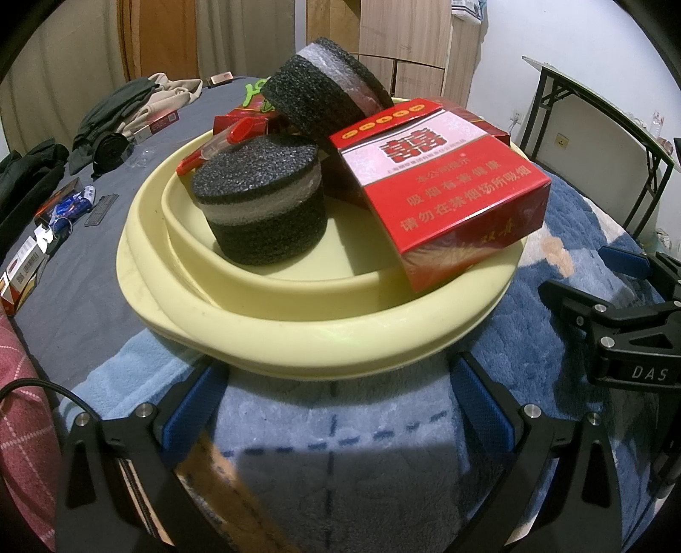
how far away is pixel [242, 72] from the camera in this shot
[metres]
1.219 meters.
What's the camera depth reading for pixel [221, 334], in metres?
0.071 meters.
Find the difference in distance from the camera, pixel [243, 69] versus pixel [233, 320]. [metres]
1.133 meters.
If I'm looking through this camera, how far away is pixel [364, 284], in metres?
0.088 meters.
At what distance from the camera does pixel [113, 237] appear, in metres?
0.157 meters.
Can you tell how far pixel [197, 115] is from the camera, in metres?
0.310 meters.
